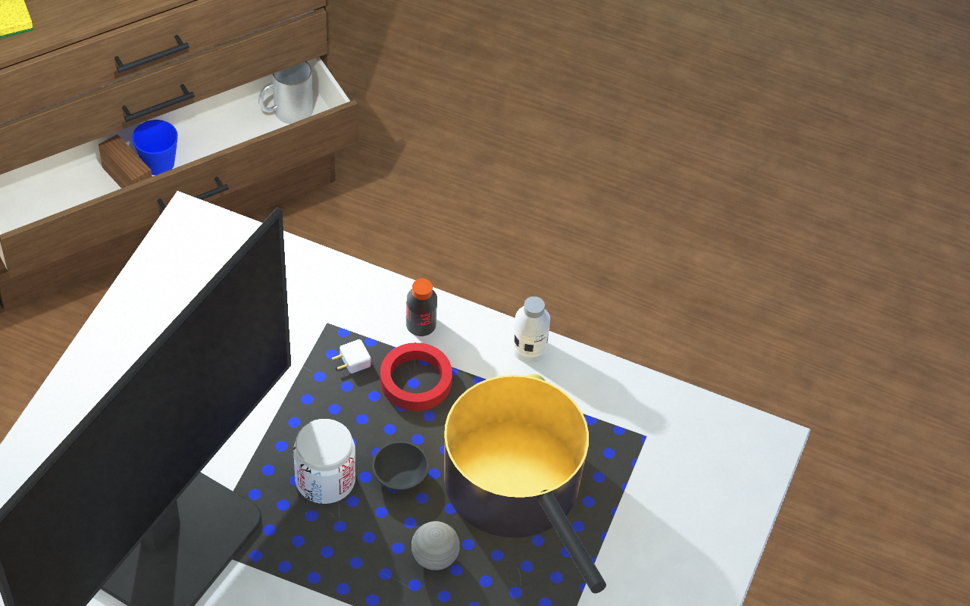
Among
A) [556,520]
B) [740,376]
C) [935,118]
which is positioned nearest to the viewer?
[556,520]

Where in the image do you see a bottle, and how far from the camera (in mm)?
(531, 331), 2798 mm

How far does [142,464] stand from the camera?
2.43 meters

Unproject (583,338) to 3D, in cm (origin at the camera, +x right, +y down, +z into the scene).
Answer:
(20.1, 7.4, 393.5)

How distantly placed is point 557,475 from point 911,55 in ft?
6.89

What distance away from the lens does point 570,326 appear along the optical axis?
12.965 feet

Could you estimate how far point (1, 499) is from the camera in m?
2.68

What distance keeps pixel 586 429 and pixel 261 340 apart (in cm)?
46.6

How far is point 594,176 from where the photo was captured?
4.20 meters

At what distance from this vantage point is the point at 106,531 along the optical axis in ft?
7.97

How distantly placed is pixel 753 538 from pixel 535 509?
322mm

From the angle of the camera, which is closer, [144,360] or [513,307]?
[144,360]

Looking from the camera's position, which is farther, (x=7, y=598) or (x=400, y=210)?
(x=400, y=210)

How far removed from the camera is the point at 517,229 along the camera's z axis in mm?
4097

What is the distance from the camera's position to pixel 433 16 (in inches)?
175.70

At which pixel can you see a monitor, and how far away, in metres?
(154,452), 2.445 metres

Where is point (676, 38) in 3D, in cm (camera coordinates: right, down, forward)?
(44.4, -61.5, 445.8)

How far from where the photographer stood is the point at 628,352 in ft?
12.86

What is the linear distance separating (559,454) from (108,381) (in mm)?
667
